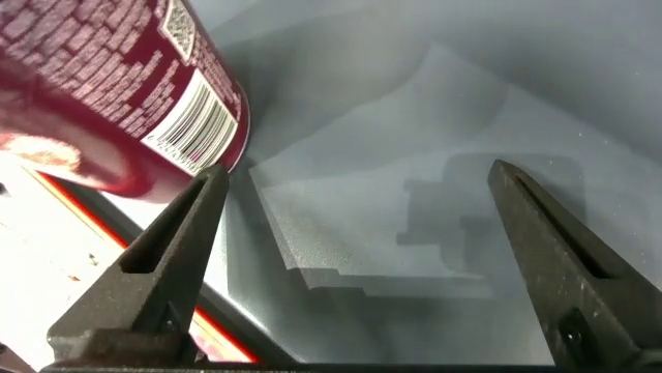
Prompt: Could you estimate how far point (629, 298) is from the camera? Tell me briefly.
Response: In camera coordinates, point (629, 298) has a depth of 7.3 centimeters.

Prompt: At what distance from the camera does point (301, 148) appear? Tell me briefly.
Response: Seen from the camera, point (301, 148) lies at a depth of 13.9 centimeters.

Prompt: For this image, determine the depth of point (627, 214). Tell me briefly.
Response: Point (627, 214) lies at roughly 12.3 centimeters from the camera.

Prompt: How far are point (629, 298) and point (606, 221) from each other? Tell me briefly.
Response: Straight-line distance, point (629, 298) to point (606, 221): 6.3 centimeters.

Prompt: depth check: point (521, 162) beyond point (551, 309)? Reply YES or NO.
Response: YES.

